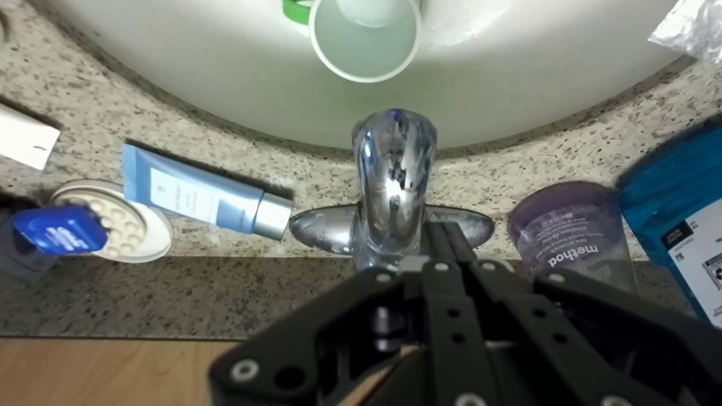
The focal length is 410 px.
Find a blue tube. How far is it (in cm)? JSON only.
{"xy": [197, 189], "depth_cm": 28.6}
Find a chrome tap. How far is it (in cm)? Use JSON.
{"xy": [394, 169], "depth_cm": 20.0}
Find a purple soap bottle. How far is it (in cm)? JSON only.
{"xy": [572, 232], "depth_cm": 27.3}
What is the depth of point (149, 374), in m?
0.29
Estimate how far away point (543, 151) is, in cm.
27.6
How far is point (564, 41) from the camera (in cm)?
31.5
